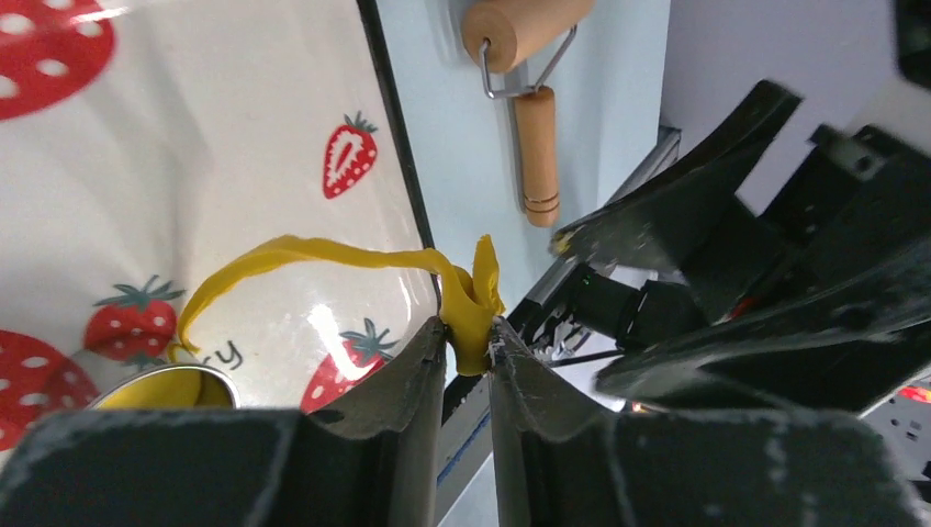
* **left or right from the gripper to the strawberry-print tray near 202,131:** left
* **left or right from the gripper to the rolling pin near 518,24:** right
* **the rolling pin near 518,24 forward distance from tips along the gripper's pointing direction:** 18.8cm
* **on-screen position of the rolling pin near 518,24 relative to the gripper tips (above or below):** above
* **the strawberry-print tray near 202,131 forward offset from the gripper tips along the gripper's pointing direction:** 7.7cm
